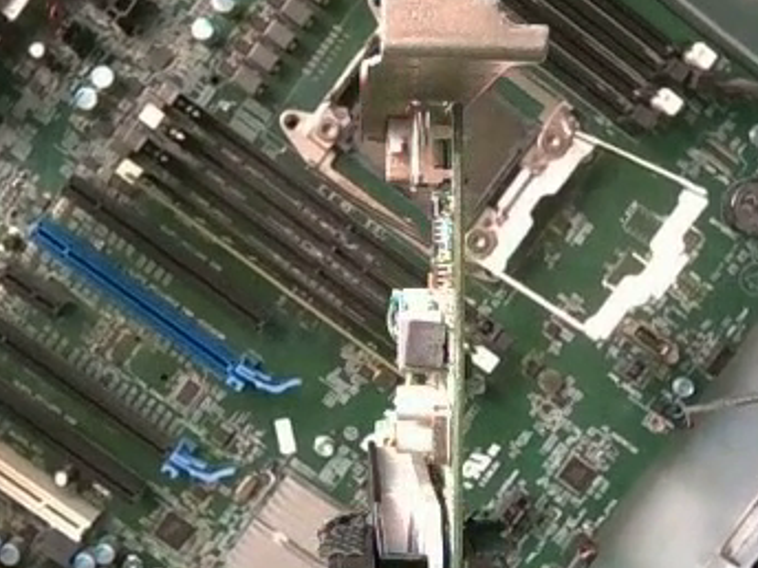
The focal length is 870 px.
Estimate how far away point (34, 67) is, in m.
0.322
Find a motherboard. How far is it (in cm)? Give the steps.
Location: (126, 359)
Opposite edges: (12, 55), (636, 481)
Apparent span = sqrt((636 - 12)^2 + (481 - 55)^2) = 756 px
True span: about 28.8 cm
Depth = focal length * true span / apparent span = 870 * 28.8 / 756 = 33.1 cm
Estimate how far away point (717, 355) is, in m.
0.331
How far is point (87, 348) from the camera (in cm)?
33.0
